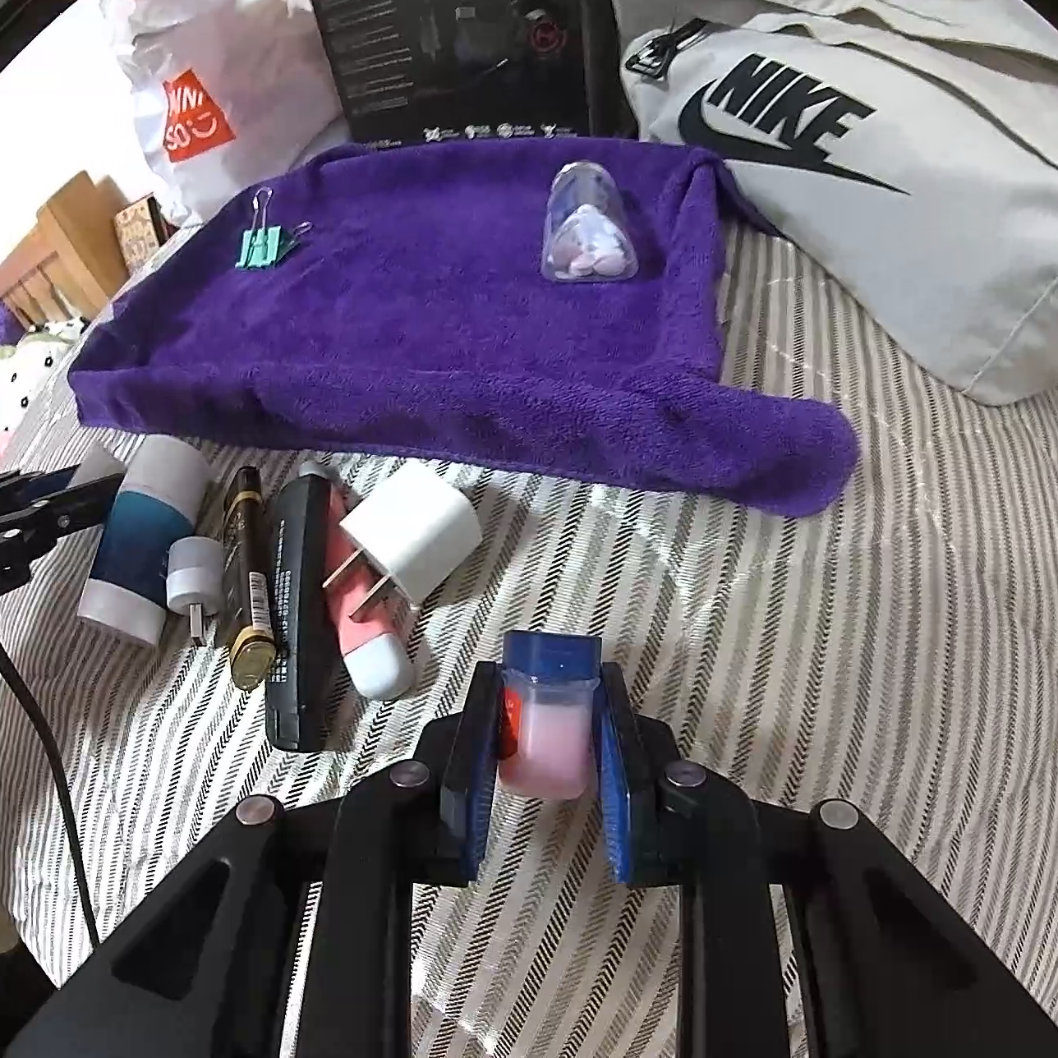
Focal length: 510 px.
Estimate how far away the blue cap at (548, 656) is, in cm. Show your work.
True span ~ 2.1 cm
Endpoints: (502, 653), (601, 660)
Apparent span = sqrt((601 - 502)**2 + (660 - 653)**2) = 99 px
Depth = focal length * true span / apparent span = 510 * 2.1 / 99 = 10.8 cm
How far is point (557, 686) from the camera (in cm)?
9.6
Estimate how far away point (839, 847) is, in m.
0.057
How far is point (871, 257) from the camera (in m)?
0.154
